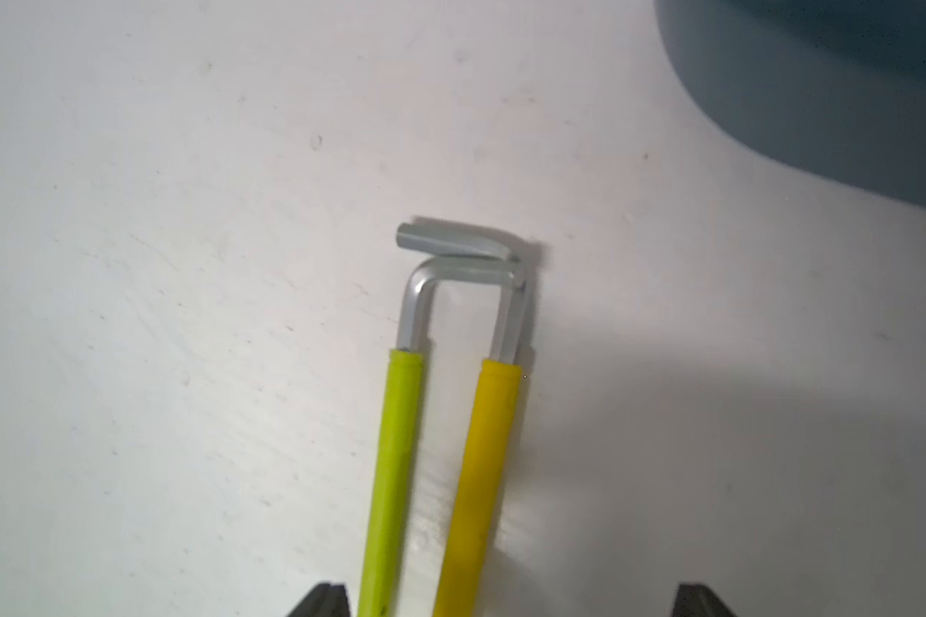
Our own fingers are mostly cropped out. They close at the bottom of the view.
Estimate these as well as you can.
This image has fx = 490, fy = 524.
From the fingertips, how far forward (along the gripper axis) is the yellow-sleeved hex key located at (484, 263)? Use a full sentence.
In the gripper's forward direction, the gap from the tips to the yellow-sleeved hex key located at (484, 263) measures 5.1 centimeters.
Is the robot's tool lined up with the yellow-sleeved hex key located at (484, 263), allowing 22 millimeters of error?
no
